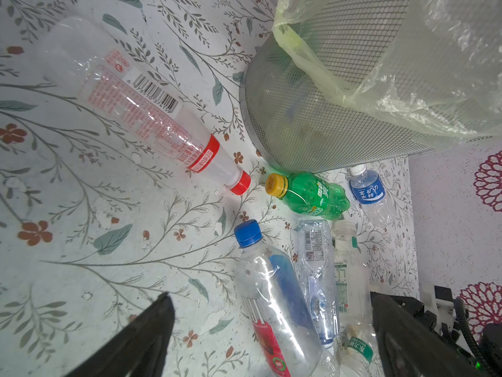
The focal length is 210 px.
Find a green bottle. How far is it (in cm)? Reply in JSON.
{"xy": [315, 195], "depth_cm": 31.3}
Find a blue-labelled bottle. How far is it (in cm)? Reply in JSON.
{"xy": [367, 193], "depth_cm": 45.4}
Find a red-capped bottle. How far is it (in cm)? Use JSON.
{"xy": [133, 98], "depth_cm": 17.2}
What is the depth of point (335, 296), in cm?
32.2
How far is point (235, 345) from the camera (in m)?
0.254
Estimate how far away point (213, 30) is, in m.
0.304
